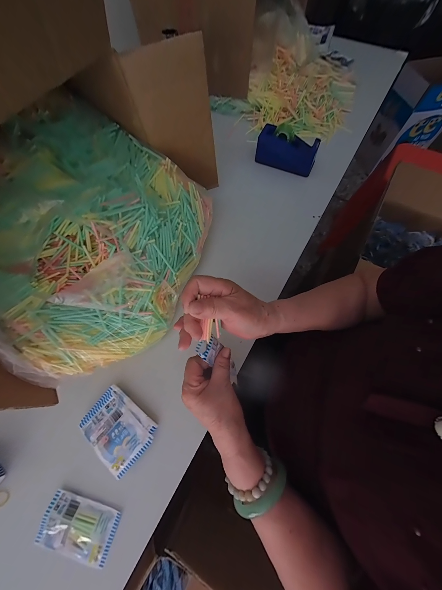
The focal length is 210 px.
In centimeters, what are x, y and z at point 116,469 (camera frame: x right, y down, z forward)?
(-15.6, 26.2, 31.5)

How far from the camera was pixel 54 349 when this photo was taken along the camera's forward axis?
30.4 cm

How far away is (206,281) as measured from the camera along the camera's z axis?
0.848 ft

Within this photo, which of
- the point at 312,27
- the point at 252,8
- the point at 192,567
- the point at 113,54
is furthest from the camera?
the point at 312,27

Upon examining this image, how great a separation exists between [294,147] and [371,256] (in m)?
0.408

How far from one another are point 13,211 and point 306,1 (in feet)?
3.188

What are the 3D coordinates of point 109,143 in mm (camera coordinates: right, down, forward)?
(-200, -270, 377)

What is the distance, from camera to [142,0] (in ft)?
1.874

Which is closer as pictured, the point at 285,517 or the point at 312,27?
the point at 285,517

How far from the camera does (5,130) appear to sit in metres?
0.326

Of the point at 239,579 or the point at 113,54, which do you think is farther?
the point at 239,579

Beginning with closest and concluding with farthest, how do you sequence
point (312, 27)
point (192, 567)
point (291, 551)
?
1. point (291, 551)
2. point (192, 567)
3. point (312, 27)

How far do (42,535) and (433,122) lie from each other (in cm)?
204.5

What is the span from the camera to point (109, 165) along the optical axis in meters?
0.369

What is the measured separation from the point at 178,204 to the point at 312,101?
0.602 m

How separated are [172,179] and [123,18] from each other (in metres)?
0.683

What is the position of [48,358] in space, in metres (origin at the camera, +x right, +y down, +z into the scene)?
(-0.245, 0.089, 0.298)

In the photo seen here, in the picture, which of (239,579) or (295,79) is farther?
(295,79)

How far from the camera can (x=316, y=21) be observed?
68.6cm

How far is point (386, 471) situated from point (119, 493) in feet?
1.189

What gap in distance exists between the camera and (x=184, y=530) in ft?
1.261

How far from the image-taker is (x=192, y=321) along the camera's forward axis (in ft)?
0.847

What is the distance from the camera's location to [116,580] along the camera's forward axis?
297mm
